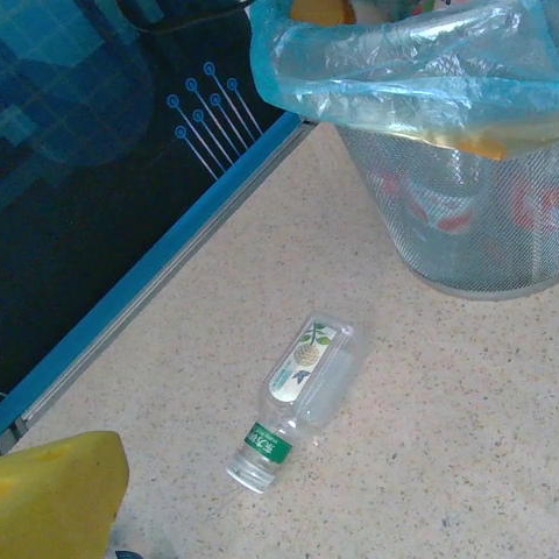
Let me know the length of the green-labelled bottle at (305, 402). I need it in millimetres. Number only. 162
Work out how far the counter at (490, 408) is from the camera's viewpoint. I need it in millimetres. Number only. 381
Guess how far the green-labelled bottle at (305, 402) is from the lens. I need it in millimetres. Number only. 387
